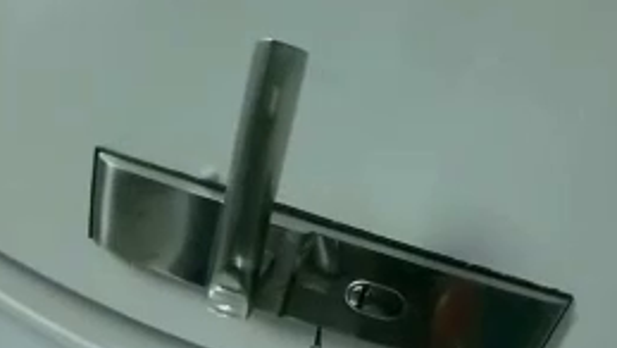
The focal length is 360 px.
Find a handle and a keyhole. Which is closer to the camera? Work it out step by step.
Handle: pixel (258, 158), depth: about 14.3 cm
Keyhole: pixel (372, 296), depth: about 21.6 cm
Comparison: 14.3 < 21.6
Answer: handle
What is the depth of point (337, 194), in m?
0.211
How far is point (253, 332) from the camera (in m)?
0.245
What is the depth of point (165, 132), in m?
0.215
